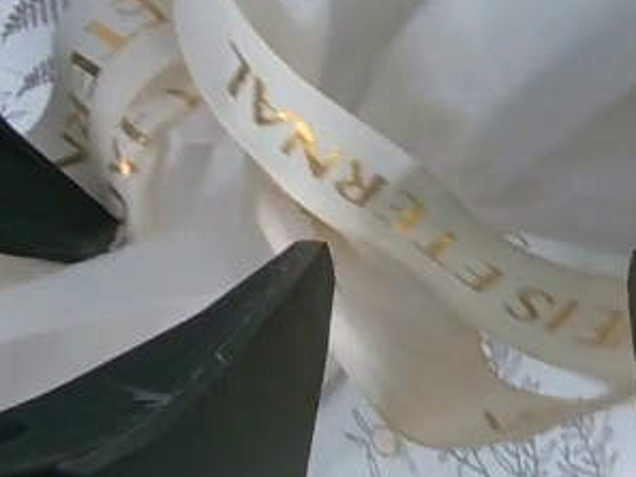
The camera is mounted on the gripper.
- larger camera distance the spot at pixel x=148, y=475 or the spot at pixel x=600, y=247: The spot at pixel x=600, y=247.
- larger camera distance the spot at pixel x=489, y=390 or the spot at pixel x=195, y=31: The spot at pixel x=489, y=390.
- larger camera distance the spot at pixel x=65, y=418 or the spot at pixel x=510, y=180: The spot at pixel x=510, y=180.
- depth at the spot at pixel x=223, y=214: 18 cm.
